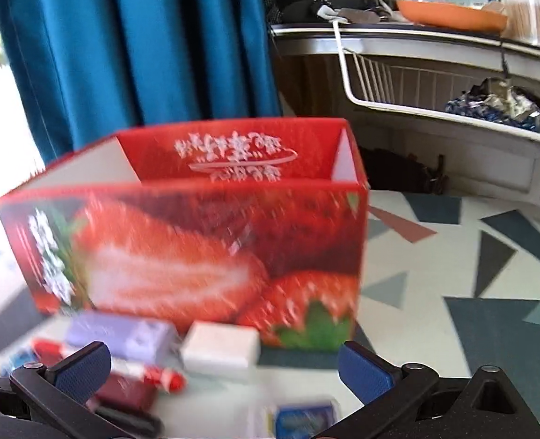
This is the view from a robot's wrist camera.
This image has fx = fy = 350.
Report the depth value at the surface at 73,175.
340 millimetres
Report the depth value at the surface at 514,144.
756 millimetres
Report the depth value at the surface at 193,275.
229 millimetres
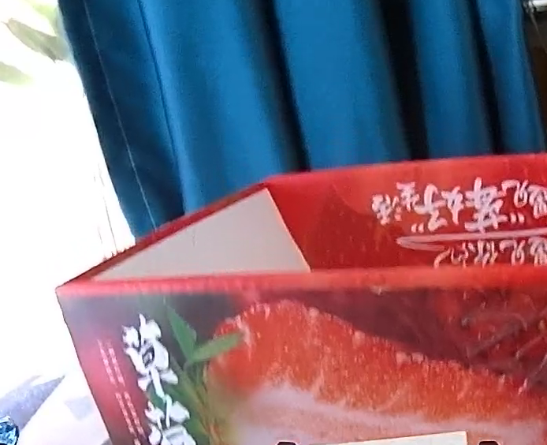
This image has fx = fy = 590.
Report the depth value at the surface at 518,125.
459 millimetres
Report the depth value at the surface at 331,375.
214 millimetres
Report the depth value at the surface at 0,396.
490 millimetres
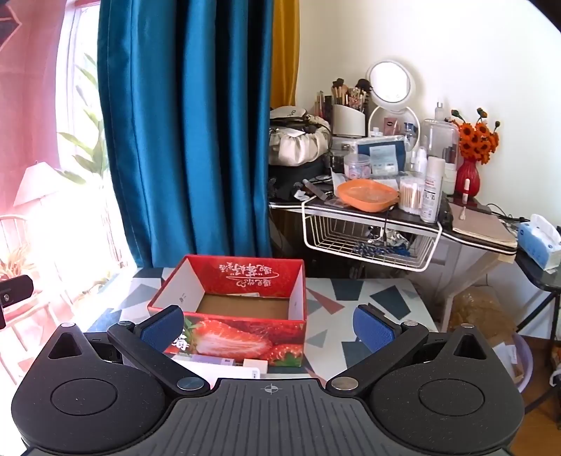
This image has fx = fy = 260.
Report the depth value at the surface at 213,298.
674 millimetres
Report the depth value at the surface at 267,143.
614 millimetres
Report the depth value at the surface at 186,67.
474 millimetres
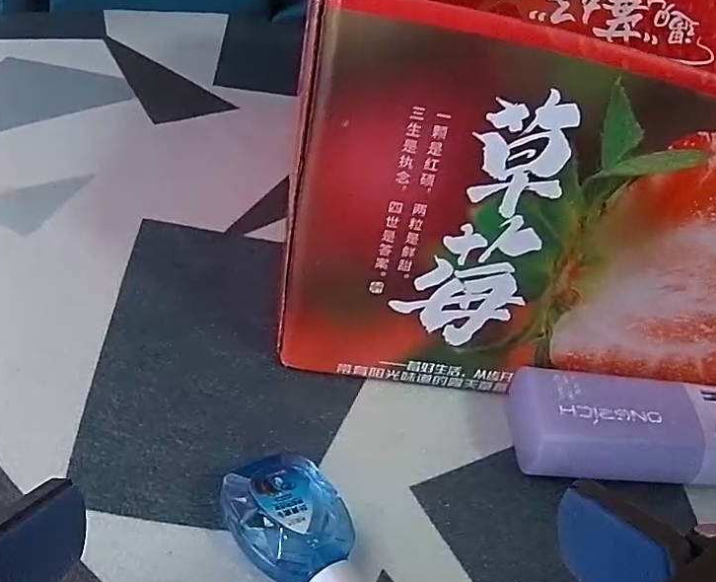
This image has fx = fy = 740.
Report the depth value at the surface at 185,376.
236 millimetres
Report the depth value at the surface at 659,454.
222 millimetres
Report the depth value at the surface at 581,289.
227 millimetres
